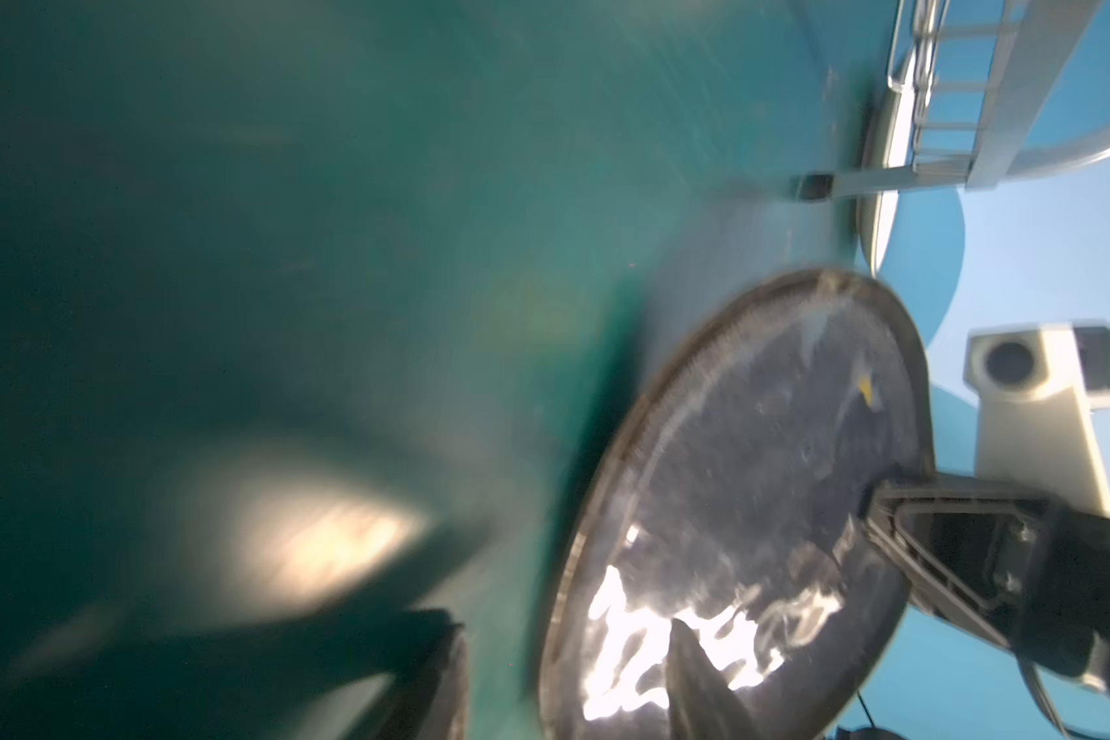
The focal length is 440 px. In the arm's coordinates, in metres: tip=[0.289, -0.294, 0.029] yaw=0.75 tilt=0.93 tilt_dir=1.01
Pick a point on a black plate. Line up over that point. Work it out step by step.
Black plate: pixel (782, 410)
Going straight down, the gripper lands at: (497, 604)
Gap right in the image ≈ 0.097 m
Gap up in the image ≈ 0.028 m
Image right, in the arm's axes = (cos(yaw), sin(yaw)) = (cos(0.75), sin(0.75)) = (0.732, 0.682)
Image up, in the arm's axes = (-sin(yaw), cos(yaw)) = (-0.682, 0.732)
Move = gap right × image right + gap up × image up = 0.097 × (0.732, 0.682) + 0.028 × (-0.682, 0.732) = (0.052, 0.087) m
New position = tip + move = (0.289, -0.294) + (0.052, 0.087) = (0.341, -0.207) m
Distance to move = √(0.052² + 0.087²) = 0.101 m
Lined up before moving (within 0.02 m)? 0.101 ≥ 0.02, so no
